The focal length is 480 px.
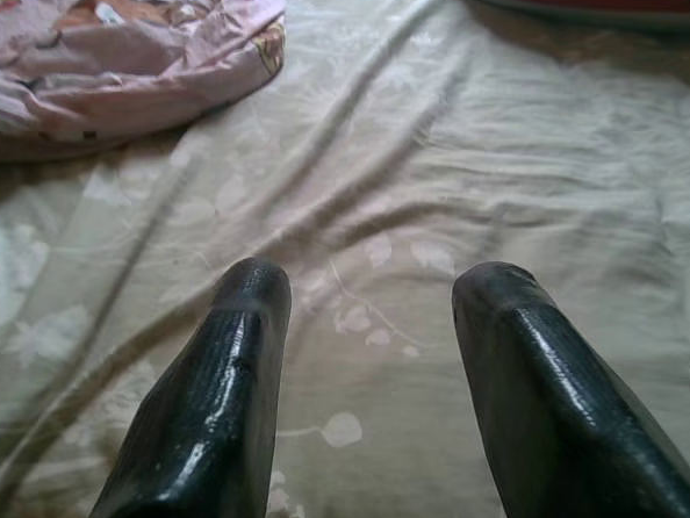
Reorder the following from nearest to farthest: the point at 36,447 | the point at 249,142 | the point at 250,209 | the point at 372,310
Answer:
the point at 36,447 → the point at 372,310 → the point at 250,209 → the point at 249,142

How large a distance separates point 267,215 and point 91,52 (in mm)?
254

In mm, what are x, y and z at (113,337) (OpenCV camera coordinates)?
(-148, 50, 291)

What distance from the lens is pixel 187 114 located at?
43.8cm

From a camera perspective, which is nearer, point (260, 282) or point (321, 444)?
point (260, 282)

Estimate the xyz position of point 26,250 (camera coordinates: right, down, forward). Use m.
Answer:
(-0.234, -0.006, 0.334)

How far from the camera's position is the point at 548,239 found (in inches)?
14.57

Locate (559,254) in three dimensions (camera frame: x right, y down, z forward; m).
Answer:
(0.166, -0.003, 0.360)

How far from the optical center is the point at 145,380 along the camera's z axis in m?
0.276

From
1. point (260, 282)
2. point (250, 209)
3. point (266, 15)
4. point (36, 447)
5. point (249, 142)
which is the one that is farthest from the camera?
point (266, 15)

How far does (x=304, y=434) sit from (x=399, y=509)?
6.4cm

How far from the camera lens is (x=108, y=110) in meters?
0.400

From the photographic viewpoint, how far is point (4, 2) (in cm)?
57.6

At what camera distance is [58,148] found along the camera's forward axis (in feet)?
1.296

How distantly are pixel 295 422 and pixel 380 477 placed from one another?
5.7 centimetres

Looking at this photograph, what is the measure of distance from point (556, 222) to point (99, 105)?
402mm

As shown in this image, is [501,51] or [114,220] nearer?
[114,220]

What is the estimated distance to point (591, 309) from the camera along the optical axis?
0.328m

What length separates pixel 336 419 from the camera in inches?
10.63

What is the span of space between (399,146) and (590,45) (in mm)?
368

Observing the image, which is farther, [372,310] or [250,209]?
[250,209]

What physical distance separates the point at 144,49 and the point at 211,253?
0.868 feet

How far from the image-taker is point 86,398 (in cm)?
26.6
